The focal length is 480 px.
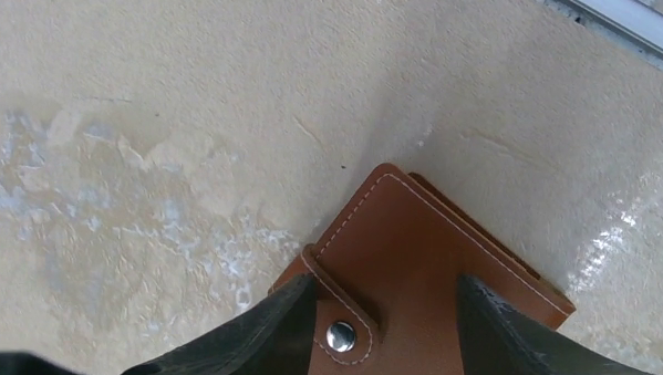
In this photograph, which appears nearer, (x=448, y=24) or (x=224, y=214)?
(x=448, y=24)

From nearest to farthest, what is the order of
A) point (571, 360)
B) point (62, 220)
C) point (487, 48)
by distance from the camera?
point (571, 360)
point (487, 48)
point (62, 220)

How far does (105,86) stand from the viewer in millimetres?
178

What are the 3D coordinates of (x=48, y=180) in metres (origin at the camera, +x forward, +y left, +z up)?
(0.189, 0.103, 0.002)

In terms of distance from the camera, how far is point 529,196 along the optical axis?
149 millimetres

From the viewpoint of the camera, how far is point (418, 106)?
15.4 centimetres

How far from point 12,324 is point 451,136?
186 mm

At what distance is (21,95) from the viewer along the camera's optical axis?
18.6 centimetres

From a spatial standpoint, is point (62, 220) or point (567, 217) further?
point (62, 220)

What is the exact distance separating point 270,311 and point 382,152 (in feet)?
0.234

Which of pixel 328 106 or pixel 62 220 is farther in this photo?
pixel 62 220

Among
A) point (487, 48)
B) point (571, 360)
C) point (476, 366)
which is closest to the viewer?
point (571, 360)

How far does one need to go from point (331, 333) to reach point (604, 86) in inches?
4.58

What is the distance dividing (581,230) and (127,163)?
0.518ft

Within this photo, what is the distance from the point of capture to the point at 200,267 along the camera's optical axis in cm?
18.0

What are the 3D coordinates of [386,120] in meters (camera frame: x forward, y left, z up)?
(0.157, -0.018, 0.022)

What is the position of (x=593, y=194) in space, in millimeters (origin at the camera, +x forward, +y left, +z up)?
(145, -84, -2)

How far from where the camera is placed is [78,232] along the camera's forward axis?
19.0cm

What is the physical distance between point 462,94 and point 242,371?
110mm

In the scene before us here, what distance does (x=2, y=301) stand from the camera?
20.3 cm

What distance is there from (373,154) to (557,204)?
0.062 meters

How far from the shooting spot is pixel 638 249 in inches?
5.66

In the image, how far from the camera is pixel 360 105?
0.518ft
